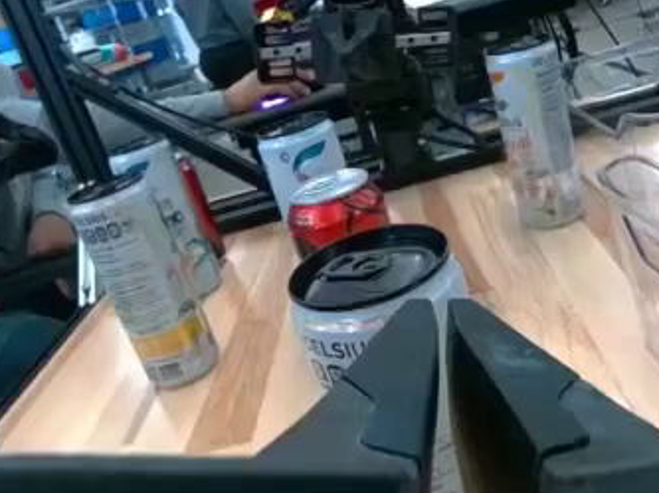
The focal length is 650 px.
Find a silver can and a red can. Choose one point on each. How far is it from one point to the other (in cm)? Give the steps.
Silver can: at (523, 64), depth ≈ 50.2 cm
Red can: at (339, 200), depth ≈ 40.1 cm
Offset across the image ≈ 17.5 cm
Depth offset = 50.2 - 40.1 = 10.1 cm
Distance = √(offset across the image² + depth offset²) = √(17.5² + 10.1²) = 20.2 cm
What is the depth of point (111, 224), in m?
0.431
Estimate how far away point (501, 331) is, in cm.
9.1
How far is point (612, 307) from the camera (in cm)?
42.1
